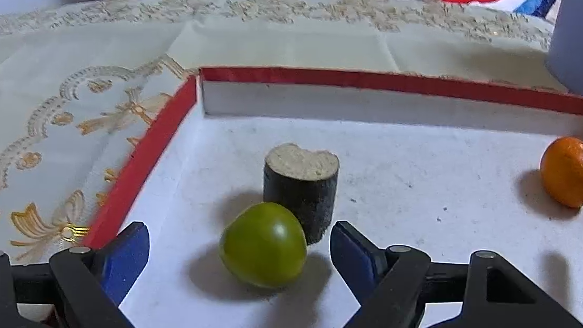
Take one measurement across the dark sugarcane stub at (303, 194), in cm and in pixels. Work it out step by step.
True size ≈ 3.2 cm
Endpoints: (263, 188), (334, 199)
Size in the image = √((334 - 263)² + (199 - 188)²) = 72 px
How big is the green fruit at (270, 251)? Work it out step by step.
True size ≈ 3.4 cm
Endpoints: (236, 217), (297, 278)
Size in the image = √((297 - 236)² + (278 - 217)²) = 86 px
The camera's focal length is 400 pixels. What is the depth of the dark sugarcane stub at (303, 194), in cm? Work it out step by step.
Distance = focal length · true size / size in the image = 400 · 3.2 / 72 = 17.8 cm
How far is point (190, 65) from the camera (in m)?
0.33
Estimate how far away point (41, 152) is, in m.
0.24
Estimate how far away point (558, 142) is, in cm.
17.3
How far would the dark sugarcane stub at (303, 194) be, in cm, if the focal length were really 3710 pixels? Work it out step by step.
Distance = focal length · true size / size in the image = 3710 · 3.2 / 72 = 164.9 cm
